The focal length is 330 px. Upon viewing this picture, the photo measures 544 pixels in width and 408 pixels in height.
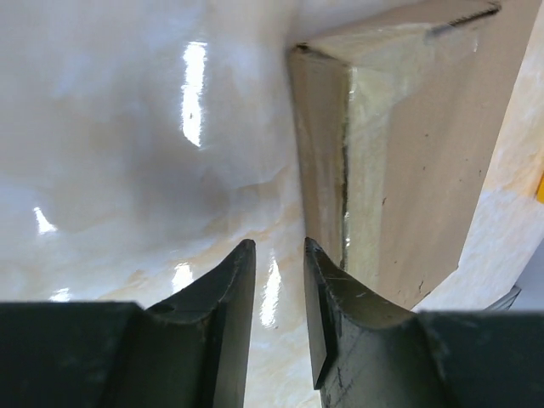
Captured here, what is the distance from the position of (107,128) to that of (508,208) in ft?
1.46

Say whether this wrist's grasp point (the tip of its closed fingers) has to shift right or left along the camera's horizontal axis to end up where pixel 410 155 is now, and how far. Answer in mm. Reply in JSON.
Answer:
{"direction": "right", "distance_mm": 61}

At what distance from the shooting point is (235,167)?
142 millimetres

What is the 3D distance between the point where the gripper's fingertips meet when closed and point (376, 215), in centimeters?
5.1

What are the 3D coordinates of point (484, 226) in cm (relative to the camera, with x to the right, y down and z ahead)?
(23.7, 2.5, 37.5)

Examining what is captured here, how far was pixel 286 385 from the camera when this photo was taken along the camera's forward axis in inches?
10.69

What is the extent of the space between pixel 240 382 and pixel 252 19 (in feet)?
0.39

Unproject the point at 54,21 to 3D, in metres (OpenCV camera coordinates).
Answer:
(-0.059, -0.048, 0.087)

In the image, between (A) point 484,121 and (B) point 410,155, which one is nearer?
(B) point 410,155

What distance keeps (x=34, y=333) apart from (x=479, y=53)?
0.18m

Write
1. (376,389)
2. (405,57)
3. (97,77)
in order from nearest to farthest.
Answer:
1. (376,389)
2. (97,77)
3. (405,57)

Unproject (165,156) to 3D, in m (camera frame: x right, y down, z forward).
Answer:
(-0.041, -0.018, 0.122)

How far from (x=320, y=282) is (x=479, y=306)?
0.60 metres

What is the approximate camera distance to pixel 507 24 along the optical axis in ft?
0.49

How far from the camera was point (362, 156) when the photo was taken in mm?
132

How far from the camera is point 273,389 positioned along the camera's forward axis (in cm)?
26.1

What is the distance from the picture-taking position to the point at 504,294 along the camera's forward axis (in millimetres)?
642

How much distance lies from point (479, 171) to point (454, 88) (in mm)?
85

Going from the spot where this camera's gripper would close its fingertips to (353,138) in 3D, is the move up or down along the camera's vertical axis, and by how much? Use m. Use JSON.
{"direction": "up", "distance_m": 0.043}

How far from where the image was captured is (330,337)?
0.225 ft

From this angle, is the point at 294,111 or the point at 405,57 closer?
the point at 405,57

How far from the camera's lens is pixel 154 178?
0.405 ft

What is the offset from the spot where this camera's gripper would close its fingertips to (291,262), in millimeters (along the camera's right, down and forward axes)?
(8, 15, 46)

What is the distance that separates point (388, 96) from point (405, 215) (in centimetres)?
7.8

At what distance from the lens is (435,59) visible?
0.432 ft

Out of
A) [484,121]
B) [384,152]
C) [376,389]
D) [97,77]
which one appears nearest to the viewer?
[376,389]

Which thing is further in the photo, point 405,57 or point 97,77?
point 405,57
